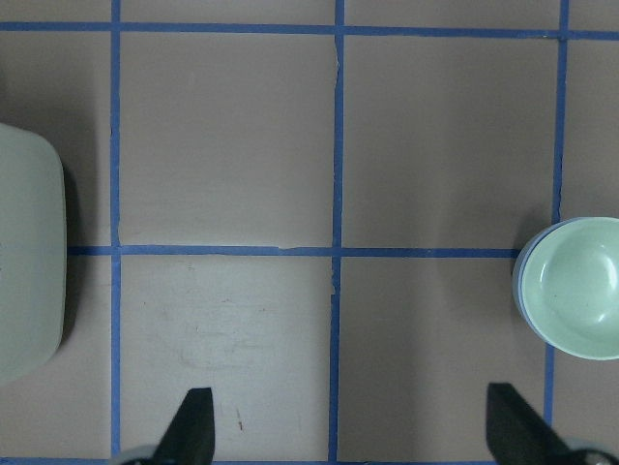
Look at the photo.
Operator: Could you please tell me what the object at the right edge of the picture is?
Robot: A pale green bowl.
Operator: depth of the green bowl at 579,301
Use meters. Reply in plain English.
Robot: The green bowl at 579,301 lies at roughly 0.485m from the camera.
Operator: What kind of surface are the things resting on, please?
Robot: A greyish-beige surface with a blue grid.
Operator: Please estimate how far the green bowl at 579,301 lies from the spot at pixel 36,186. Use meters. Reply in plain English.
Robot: The distance of the green bowl at 579,301 from the spot at pixel 36,186 is about 0.566m.
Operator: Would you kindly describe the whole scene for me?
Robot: The camera looks down on a greyish-beige surface marked with a grid of blue lines. A pale green bowl sits at the right, and a pale, rounded object is partly visible at the left edge. Two dark gripper fingers show at the bottom of the picture, with open space between them.
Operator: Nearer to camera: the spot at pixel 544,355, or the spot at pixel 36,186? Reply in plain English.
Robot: From the camera's viewpoint, the closer of the spot at pixel 544,355 and the spot at pixel 36,186 is the spot at pixel 36,186.
